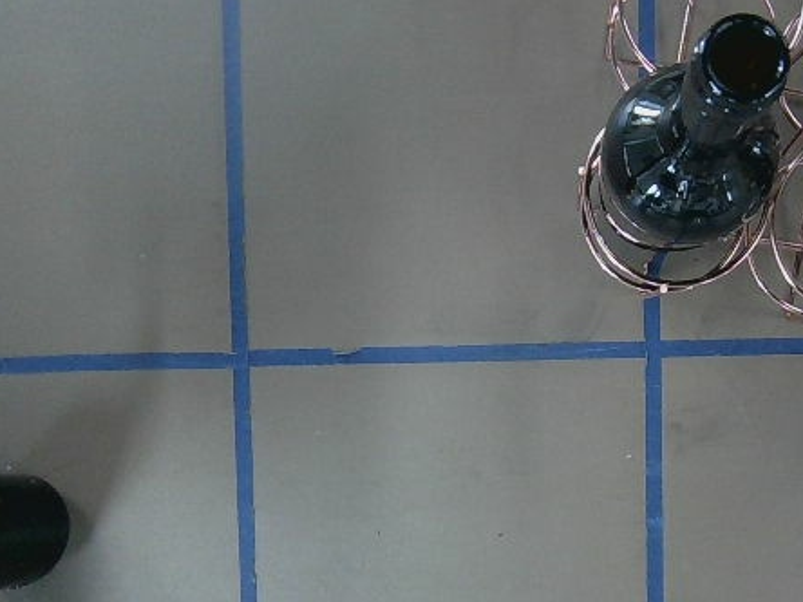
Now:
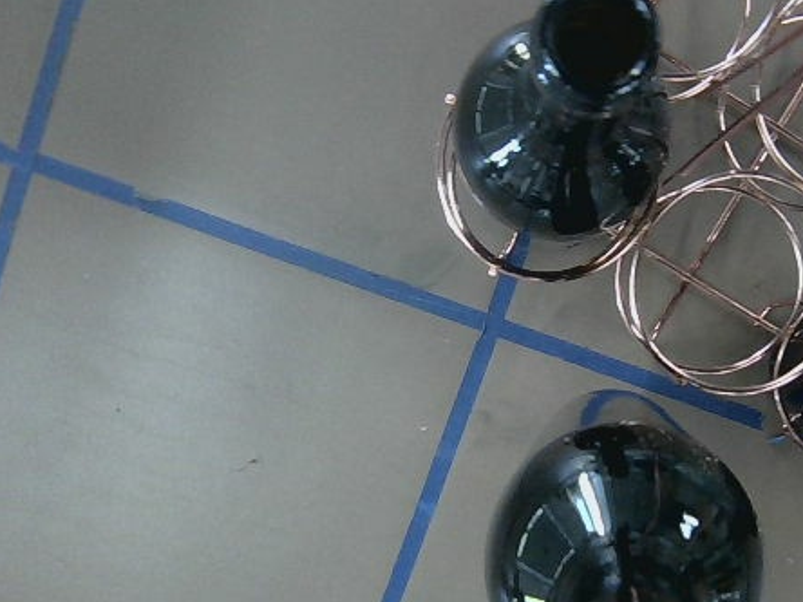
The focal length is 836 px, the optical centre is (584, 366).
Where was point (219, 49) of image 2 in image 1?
[360, 214]
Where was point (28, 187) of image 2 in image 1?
[249, 379]
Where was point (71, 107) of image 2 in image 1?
[263, 304]
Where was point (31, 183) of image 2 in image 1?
[251, 375]
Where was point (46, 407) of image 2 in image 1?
[321, 552]
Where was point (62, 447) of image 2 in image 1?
[344, 580]
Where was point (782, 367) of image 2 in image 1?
out of view
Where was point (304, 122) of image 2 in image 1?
[445, 244]
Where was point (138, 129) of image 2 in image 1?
[319, 301]
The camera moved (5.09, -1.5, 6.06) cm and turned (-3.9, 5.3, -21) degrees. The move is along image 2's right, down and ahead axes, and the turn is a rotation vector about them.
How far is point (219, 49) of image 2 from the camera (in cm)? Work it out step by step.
Match in image 1: (360, 214)
Lens distortion: small
With the camera's turn undone = (360, 214) rotated by (3.9, -5.3, 21) degrees = (356, 62)
Disparity in x = 356 - 219 = 137 px
Pixels from centre = 356 - 584 = -228 px
Depth = (focal length × move right - pixels from centre × move ahead) / disparity = (836 × 5.09 - (-228) × 6.06) / 137 = (4255.24 - (-1381.68)) / 137 = 5636.92 / 137 = 41.1 cm
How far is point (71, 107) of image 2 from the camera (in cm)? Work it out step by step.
Match in image 1: (263, 304)
Lens distortion: small
With the camera's turn undone = (263, 304) rotated by (3.9, -5.3, 21) degrees = (225, 112)
Disparity in x = 225 - 71 = 154 px
Pixels from centre = 225 - 584 = -359 px
Depth = (focal length × move right - pixels from centre × move ahead) / disparity = (836 × 5.09 - (-359) × 6.06) / 154 = (4255.24 - (-2175.54)) / 154 = 6430.78 / 154 = 41.8 cm
